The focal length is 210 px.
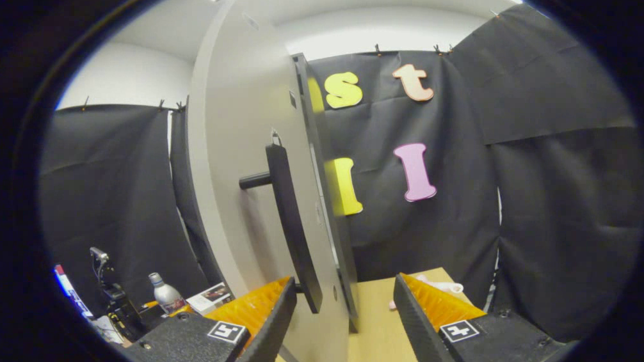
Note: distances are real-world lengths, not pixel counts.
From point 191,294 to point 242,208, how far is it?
123.3 centimetres

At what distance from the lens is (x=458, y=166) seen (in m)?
0.547

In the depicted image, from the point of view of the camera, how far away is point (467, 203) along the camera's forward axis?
534 mm

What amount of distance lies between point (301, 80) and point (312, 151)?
5.66 inches

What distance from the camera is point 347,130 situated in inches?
26.09

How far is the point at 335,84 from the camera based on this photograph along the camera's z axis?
0.677 meters

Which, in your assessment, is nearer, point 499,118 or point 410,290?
point 410,290

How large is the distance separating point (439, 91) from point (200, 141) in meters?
0.729

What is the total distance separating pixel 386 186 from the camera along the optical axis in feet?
2.010

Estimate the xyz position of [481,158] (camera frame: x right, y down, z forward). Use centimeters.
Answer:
(51.6, -10.1, 52.6)

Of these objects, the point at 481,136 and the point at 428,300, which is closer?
the point at 428,300

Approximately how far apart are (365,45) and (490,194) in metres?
0.789

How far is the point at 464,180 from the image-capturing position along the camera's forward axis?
1.773 ft

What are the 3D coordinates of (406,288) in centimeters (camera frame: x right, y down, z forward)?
(5.1, 7.4, 10.1)

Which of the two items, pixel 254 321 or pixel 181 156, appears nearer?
pixel 254 321

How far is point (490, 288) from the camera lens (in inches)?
19.64

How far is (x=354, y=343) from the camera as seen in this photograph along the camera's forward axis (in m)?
0.279
